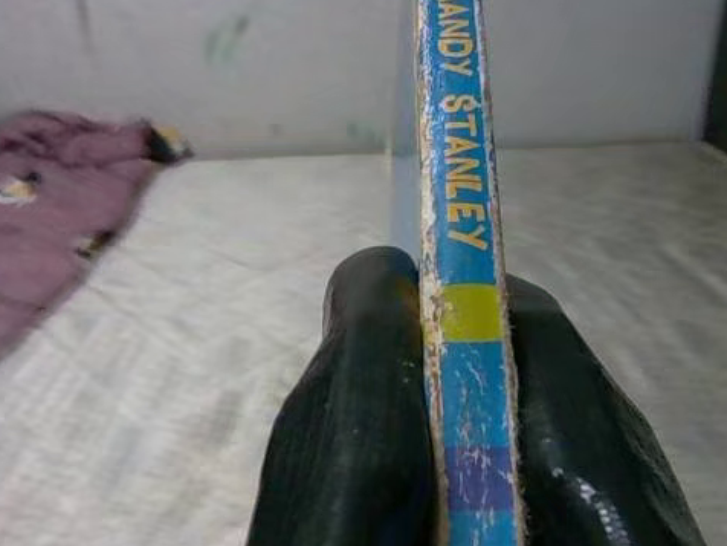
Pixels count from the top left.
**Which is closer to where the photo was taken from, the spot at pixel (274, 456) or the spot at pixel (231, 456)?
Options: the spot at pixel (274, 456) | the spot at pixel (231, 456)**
the spot at pixel (274, 456)

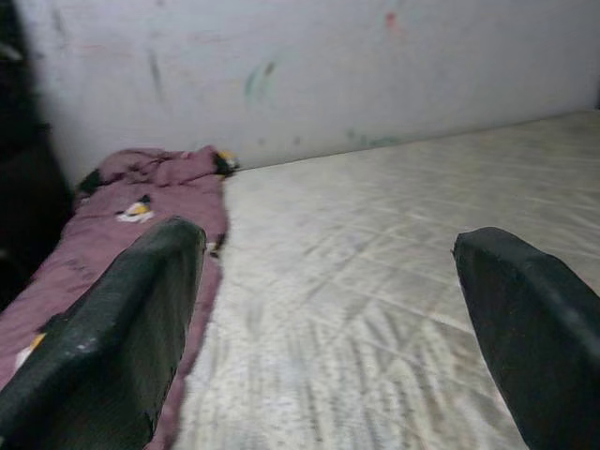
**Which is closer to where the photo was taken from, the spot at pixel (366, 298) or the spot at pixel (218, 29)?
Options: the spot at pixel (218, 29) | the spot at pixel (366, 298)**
the spot at pixel (366, 298)

